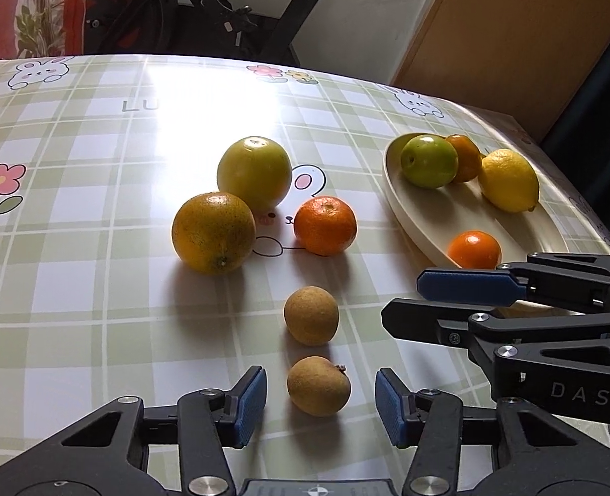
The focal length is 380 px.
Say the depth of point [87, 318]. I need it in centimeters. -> 15.7cm
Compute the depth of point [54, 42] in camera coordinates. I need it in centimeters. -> 68.1cm
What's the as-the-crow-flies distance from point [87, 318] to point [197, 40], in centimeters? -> 103.0cm
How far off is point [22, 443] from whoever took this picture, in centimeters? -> 10.9cm
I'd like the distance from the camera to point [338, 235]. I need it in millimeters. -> 209mm
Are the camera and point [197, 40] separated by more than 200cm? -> nope
